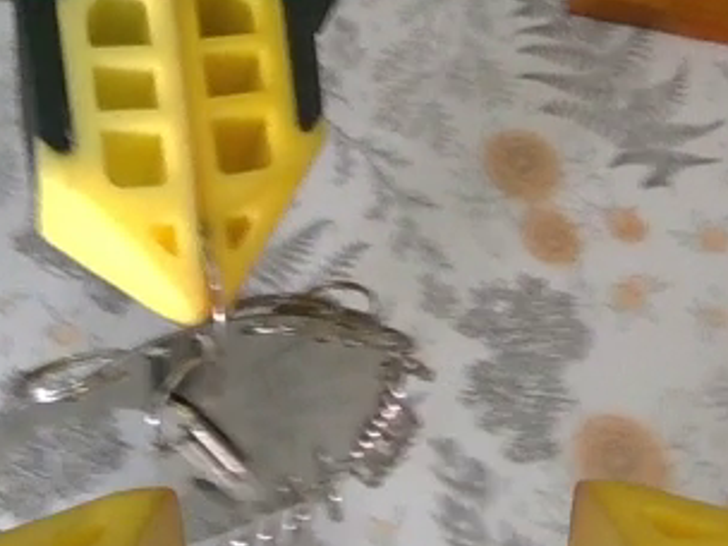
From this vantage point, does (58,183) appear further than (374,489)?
No

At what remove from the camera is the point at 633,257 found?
437mm

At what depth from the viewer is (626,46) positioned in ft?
1.650

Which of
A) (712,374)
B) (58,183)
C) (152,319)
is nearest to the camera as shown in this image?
(58,183)

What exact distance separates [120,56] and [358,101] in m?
0.309

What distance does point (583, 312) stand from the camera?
41.8 centimetres

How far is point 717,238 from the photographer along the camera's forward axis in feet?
1.471

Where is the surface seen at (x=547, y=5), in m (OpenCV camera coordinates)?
(0.102, -0.149, 0.510)

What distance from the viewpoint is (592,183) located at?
1.488 feet

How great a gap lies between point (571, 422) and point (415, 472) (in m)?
0.070

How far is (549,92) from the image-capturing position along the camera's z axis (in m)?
0.479

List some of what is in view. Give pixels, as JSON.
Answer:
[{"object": "keyring", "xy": [312, 403]}]

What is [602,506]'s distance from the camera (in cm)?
8.5

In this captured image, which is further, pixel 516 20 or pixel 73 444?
pixel 516 20

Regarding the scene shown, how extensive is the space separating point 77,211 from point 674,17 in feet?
1.410

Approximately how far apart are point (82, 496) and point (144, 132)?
22.9 centimetres

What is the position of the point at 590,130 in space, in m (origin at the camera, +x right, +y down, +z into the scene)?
(0.115, -0.073, 0.470)

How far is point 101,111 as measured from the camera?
6.03 inches
